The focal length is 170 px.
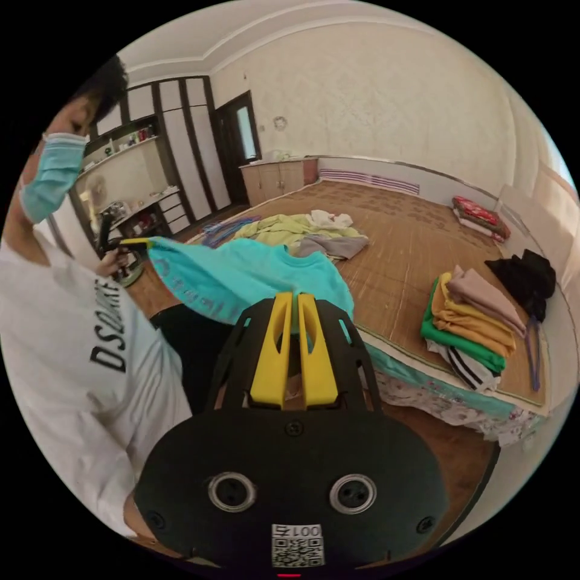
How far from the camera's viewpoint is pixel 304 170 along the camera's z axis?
1982 mm

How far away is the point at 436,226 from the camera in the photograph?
103.8cm

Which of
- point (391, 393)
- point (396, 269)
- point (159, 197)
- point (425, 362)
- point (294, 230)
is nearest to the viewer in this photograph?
point (425, 362)

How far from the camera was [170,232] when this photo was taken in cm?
276.0

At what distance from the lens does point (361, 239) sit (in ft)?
2.625

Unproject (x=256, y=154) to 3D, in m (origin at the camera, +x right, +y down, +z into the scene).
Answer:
(-0.671, -2.679, 2.552)

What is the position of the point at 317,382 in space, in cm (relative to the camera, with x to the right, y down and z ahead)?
(1.1, 3.6, 6.4)

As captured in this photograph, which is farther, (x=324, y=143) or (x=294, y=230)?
(x=324, y=143)

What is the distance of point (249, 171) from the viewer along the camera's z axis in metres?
2.363

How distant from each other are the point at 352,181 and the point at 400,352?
242.5 centimetres

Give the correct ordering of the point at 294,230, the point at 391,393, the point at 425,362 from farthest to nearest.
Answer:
the point at 294,230 → the point at 391,393 → the point at 425,362

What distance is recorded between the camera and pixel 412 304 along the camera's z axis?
55.1 cm

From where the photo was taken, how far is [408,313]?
1.733ft

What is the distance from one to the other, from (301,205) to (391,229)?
81.4 cm

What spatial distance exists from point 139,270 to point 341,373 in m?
3.473

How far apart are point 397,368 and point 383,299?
25.8cm

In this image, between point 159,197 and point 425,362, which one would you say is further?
point 159,197

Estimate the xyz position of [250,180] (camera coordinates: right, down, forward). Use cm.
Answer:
(-70.5, -195.5, 247.7)

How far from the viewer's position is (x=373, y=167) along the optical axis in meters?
1.739

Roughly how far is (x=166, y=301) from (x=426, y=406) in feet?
7.637

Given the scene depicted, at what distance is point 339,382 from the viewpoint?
6.3cm

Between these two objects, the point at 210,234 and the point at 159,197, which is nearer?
the point at 210,234

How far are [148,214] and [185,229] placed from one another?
33.81 inches
